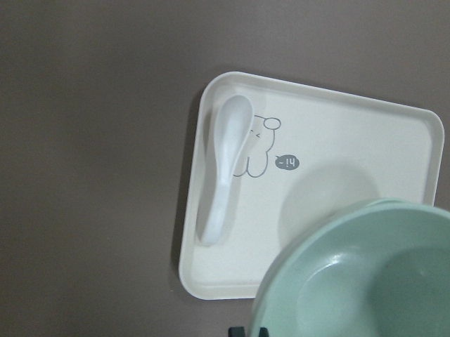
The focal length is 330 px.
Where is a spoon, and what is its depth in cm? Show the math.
Position in the image: (233, 122)
Endpoints: (200, 237), (240, 96)
Apparent size = sqrt((240 - 200)^2 + (237 - 96)^2) = 147 px
Real size ≈ 13.9 cm
Depth = focal length * real size / apparent size = 330 * 13.9 / 147 = 31.2 cm
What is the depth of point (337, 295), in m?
0.20
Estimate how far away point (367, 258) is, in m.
0.20
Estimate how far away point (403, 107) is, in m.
0.38
